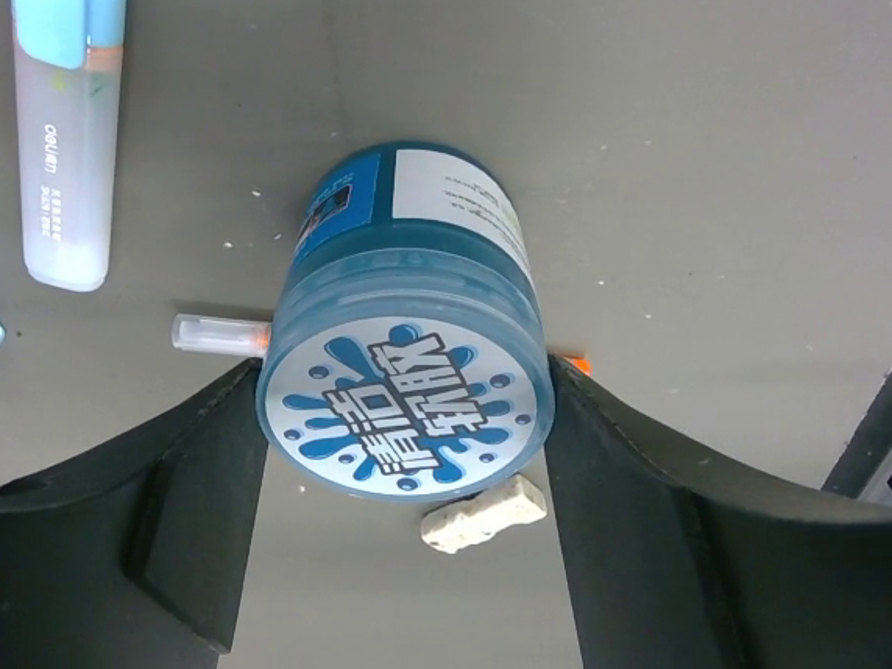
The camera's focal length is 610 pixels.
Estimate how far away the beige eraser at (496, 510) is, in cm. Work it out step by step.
Actual span ≈ 5.7 cm
Edges: (425, 542), (539, 492)
Span in the image = √((539 − 425)² + (542 − 492)²) = 124 px
Distance from the camera = focal length × actual span ÷ span in the image = 610 × 5.7 ÷ 124 = 28.0 cm
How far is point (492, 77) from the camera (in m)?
0.15
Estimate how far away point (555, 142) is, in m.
0.17
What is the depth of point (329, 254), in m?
0.13
